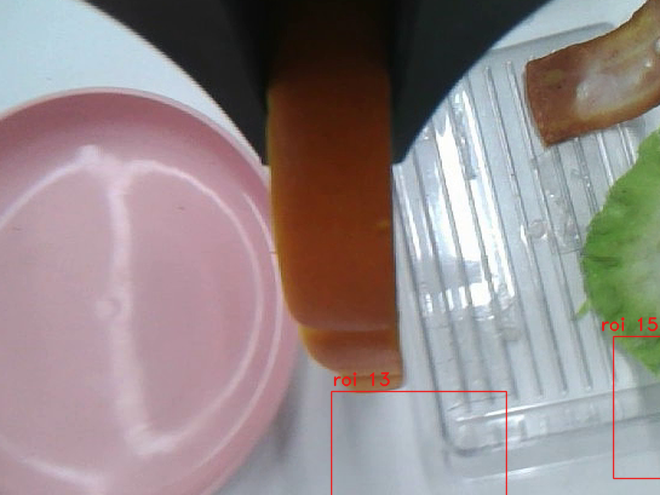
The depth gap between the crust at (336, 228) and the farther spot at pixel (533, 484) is 18.1 centimetres.
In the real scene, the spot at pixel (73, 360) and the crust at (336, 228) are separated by 25.4 centimetres, point to point.
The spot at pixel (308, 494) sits 27.5 centimetres from the camera.
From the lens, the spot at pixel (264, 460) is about 28.0 centimetres away.
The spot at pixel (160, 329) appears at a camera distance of 29.4 centimetres.
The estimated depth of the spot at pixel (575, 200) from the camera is 28.7 centimetres.
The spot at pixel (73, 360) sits 29.5 centimetres from the camera.
